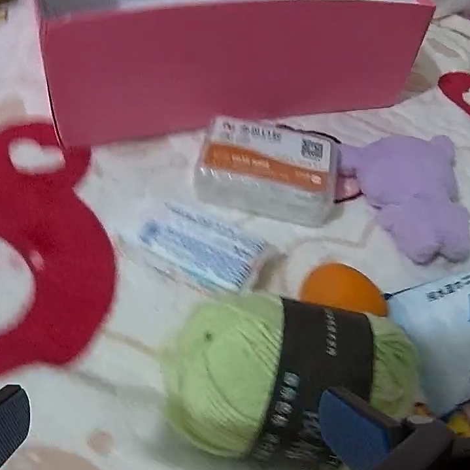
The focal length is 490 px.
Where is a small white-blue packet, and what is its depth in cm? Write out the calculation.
Position in the image: (202, 250)
Opposite edges: (142, 221), (258, 277)
Apparent span = √((258 - 142)² + (277 - 221)²) = 129 px
True span ≈ 7.5 cm
Distance from the camera = focal length × true span / apparent span = 490 × 7.5 / 129 = 28.5 cm
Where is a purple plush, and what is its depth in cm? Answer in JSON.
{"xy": [415, 195], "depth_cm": 28.7}
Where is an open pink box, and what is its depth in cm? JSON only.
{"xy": [229, 64], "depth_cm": 29.3}
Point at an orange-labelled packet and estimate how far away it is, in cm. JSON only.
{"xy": [265, 172], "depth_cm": 29.6}
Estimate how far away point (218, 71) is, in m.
0.298
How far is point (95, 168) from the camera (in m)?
0.331
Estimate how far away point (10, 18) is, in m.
0.416
